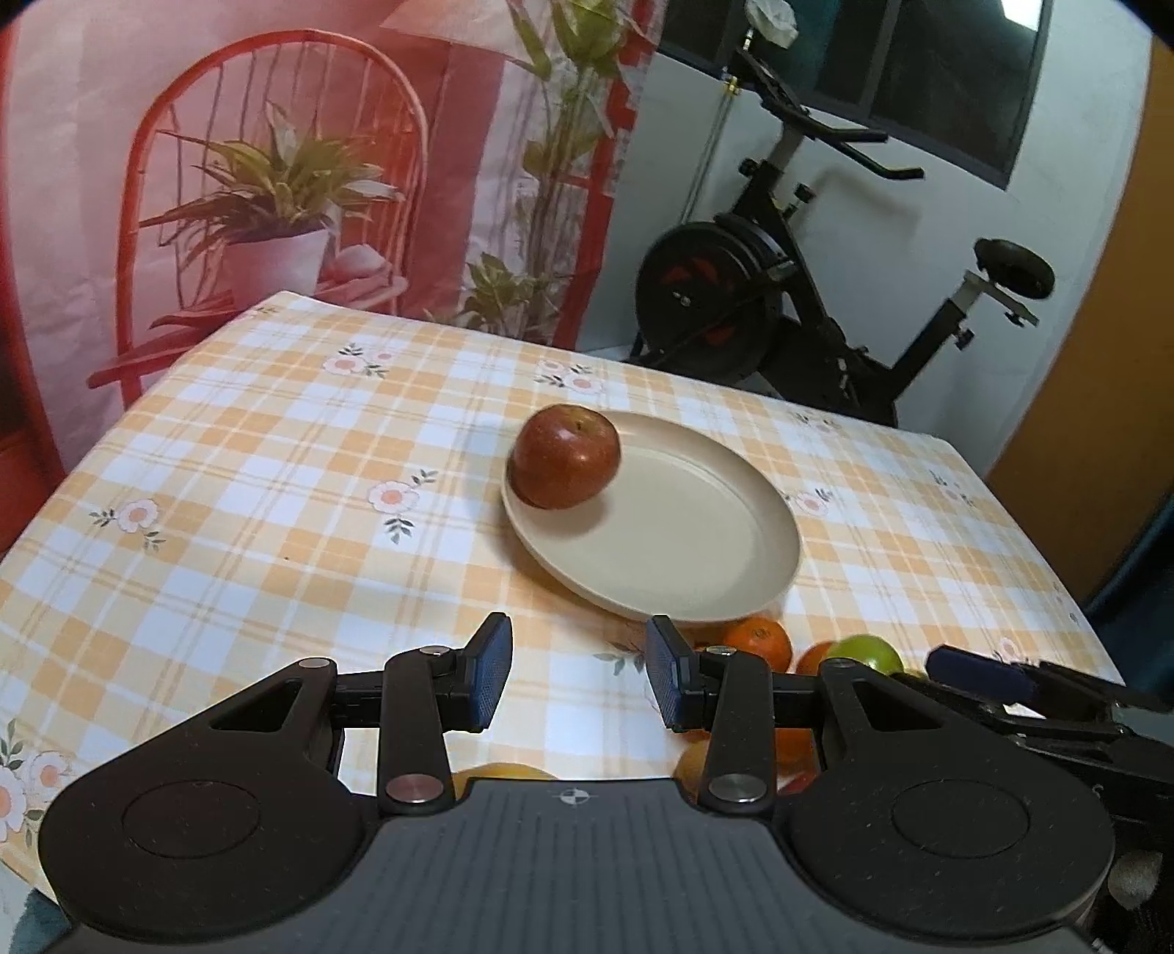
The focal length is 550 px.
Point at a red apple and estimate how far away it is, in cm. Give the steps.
Position in the image: (564, 459)
Edges: (548, 508), (582, 406)
Span in the image = √((582 - 548)² + (508 - 406)²) = 108 px
Real span ≈ 6.4 cm
Distance = focal length · real span / span in the image = 550 · 6.4 / 108 = 32.6 cm
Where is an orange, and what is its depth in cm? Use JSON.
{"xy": [764, 637], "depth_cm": 26.1}
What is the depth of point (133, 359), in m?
0.44
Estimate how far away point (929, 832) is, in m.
0.04
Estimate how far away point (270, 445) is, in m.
0.33
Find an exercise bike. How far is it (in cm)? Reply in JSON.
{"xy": [715, 282], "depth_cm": 135.1}
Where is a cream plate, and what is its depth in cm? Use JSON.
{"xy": [690, 538], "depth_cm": 35.1}
